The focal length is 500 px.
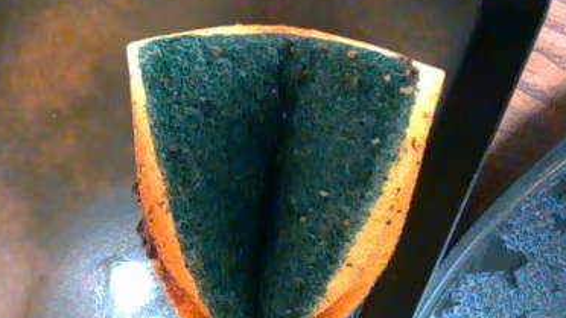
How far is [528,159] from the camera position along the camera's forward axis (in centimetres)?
20.0

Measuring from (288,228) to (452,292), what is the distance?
0.463 feet

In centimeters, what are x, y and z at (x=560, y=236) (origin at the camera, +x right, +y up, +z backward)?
(10.9, -3.1, -20.0)

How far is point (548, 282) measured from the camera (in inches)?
8.00

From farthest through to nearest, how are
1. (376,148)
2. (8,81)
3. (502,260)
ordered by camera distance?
(502,260)
(8,81)
(376,148)

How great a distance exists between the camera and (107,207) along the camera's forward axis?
0.189 meters

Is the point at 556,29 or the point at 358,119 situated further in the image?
the point at 556,29

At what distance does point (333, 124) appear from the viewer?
8.5 centimetres

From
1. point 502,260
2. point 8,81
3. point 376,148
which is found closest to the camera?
point 376,148

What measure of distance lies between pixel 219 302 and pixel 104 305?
135mm

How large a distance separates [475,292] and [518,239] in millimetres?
27

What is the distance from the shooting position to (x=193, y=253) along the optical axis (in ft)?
0.268

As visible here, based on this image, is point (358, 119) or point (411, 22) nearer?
point (358, 119)

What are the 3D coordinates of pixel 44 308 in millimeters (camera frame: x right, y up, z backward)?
(-96, -60, -193)

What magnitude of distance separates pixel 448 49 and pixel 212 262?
0.462 ft

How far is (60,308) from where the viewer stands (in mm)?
193

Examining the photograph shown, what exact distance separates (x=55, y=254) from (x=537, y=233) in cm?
19.0

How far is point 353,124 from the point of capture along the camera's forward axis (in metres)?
0.084

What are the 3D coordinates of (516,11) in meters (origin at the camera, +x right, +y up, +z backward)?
(0.077, 0.049, -0.166)

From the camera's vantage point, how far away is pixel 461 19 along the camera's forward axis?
0.610ft

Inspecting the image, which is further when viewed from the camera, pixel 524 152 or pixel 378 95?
pixel 524 152

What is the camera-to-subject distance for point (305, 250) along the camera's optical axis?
0.083 m

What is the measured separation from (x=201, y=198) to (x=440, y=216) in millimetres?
110
